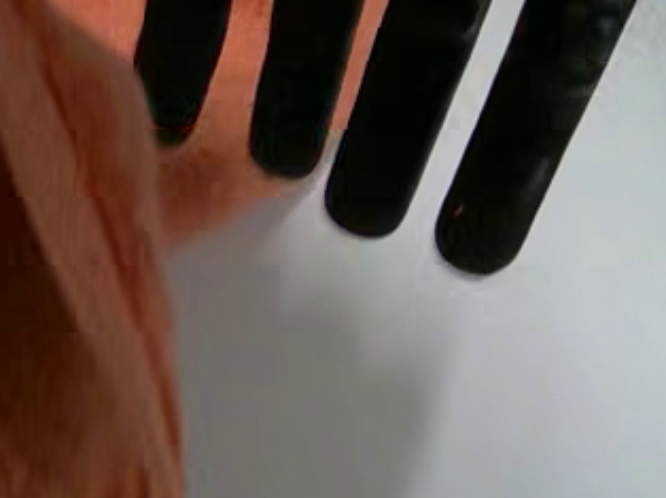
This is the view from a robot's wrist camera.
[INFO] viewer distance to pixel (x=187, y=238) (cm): 20.4
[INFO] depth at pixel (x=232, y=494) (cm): 15.9
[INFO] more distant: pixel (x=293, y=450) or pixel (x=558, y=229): pixel (x=558, y=229)
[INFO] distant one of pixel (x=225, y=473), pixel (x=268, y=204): pixel (x=268, y=204)
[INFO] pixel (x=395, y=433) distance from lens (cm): 19.1
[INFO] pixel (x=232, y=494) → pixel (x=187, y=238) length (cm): 6.9
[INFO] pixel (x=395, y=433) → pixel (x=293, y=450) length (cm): 2.8
